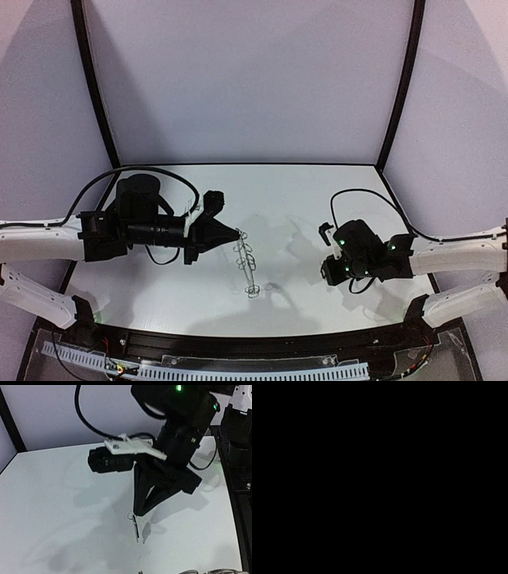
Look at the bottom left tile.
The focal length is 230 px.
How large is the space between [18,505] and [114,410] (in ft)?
1.344

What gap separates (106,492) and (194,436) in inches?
11.68

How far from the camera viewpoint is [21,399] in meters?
0.724

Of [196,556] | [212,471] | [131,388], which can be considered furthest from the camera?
[212,471]

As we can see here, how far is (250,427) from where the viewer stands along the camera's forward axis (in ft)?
1.302

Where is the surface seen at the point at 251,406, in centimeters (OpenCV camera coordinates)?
(24.0, -14.1, 37.8)

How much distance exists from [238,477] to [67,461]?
485 millimetres

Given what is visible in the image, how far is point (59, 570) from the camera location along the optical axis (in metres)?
0.390

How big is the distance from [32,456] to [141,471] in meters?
0.574

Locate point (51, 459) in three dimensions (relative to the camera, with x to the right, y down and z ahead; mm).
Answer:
(-242, -64, 714)

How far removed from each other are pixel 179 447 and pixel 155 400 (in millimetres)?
84

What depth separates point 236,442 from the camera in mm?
444

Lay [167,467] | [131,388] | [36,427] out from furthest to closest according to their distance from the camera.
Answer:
[36,427]
[167,467]
[131,388]

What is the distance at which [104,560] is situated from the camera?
391 millimetres

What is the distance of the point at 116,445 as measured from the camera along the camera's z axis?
0.279 meters

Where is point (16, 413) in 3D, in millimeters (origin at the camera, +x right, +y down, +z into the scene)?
(-411, -248, 764)

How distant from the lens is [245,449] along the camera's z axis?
44.7cm

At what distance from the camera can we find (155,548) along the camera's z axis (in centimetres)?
39.0

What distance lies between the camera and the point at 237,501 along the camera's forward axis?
43.2cm

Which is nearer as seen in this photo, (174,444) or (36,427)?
(174,444)

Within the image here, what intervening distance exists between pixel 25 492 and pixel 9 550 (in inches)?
7.98

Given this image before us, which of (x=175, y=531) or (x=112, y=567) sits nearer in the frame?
(x=112, y=567)

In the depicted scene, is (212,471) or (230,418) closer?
(230,418)
